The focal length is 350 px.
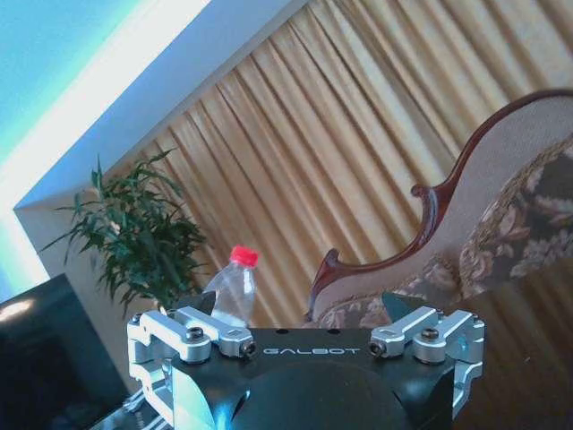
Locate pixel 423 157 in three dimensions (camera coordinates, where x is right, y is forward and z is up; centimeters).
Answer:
(85.5, 213.5, 36.4)

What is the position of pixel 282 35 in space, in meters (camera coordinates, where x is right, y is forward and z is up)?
(-0.003, 2.392, 1.244)

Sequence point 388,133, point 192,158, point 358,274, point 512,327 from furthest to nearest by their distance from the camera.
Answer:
point 192,158 → point 388,133 → point 358,274 → point 512,327

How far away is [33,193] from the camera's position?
2.460 meters

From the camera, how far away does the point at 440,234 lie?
66.38 inches

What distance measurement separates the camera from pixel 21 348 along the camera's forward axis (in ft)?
6.653

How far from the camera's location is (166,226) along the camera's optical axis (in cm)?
218.1

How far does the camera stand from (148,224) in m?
2.128

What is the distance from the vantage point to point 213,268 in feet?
9.285

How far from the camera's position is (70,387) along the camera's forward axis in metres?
2.075

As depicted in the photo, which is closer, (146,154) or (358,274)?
(358,274)

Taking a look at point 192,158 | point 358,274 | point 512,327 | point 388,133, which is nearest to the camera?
point 512,327

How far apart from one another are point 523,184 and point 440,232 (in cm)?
43.8

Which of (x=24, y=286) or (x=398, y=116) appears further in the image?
(x=24, y=286)

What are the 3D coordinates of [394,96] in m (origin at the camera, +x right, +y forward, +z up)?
(0.687, 2.156, 0.744)

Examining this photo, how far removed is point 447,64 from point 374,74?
1.394 ft

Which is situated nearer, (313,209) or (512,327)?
(512,327)

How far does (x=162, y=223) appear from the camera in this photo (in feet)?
7.197

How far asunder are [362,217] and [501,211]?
1.050 metres

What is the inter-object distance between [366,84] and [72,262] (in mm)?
2325

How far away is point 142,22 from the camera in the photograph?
1.823 meters

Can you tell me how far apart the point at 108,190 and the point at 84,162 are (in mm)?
412

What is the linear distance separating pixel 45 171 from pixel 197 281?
1365 millimetres
